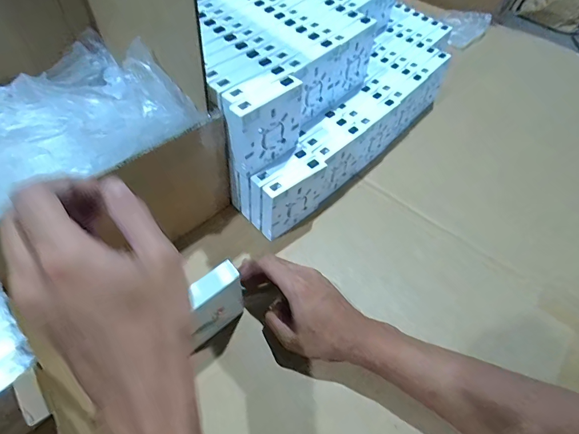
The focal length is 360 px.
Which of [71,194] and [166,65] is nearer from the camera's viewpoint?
[71,194]

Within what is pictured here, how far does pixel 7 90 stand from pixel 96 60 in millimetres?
143

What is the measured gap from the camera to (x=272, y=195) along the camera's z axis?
15.69 inches

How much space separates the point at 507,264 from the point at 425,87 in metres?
0.30

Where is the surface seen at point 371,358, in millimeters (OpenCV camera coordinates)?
(76, 132, 336)

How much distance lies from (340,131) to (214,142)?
172 millimetres

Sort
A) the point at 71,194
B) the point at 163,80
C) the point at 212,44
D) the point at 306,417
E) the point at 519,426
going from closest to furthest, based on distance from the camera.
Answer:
the point at 71,194, the point at 519,426, the point at 306,417, the point at 163,80, the point at 212,44

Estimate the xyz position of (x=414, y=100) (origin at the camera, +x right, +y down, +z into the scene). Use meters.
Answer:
(0.196, -0.184, 0.569)

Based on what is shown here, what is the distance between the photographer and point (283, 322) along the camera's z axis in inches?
14.40

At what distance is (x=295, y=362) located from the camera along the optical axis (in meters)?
0.37

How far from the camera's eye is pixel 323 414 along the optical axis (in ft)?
1.12

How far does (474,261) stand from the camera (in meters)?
0.46

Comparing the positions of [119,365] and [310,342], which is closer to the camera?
[119,365]

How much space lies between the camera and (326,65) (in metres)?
0.44

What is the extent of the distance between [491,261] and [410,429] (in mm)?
237

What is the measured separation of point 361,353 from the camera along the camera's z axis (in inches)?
13.34

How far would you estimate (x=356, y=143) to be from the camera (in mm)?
484

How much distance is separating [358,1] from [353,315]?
1.429ft

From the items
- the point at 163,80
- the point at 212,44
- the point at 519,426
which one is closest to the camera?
the point at 519,426

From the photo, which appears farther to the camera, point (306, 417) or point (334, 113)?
point (334, 113)

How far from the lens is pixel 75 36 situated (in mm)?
496

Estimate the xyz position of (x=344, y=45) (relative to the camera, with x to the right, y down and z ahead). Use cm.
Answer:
(6.9, -21.4, 44.9)

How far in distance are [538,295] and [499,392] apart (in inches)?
6.98
